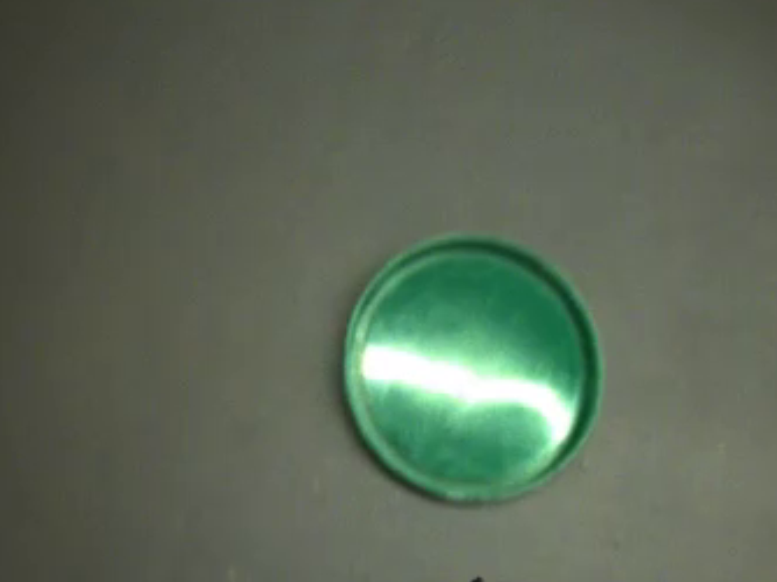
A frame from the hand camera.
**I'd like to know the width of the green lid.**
72 millimeters

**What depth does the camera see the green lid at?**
392 millimeters

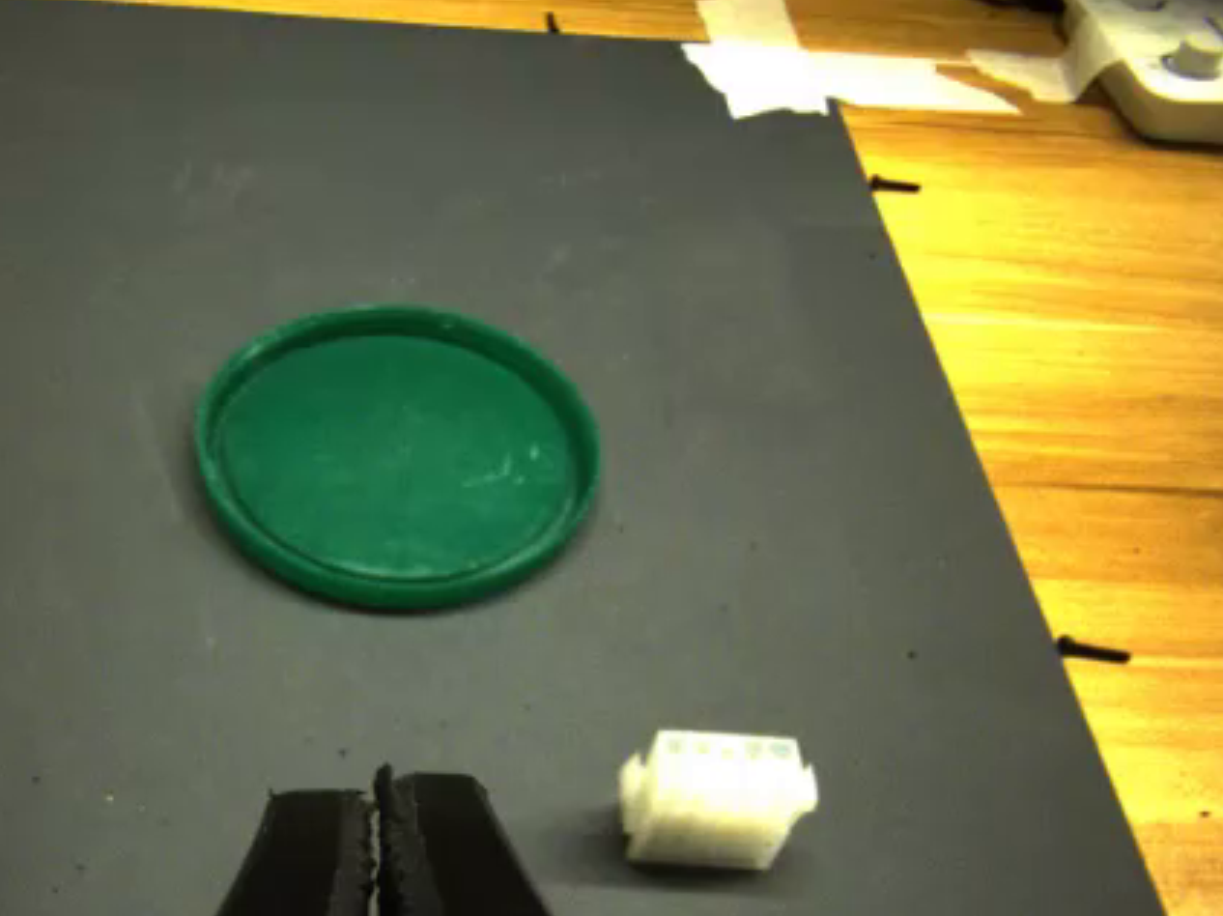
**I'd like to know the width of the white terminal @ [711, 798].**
23 millimeters

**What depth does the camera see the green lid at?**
367 millimeters

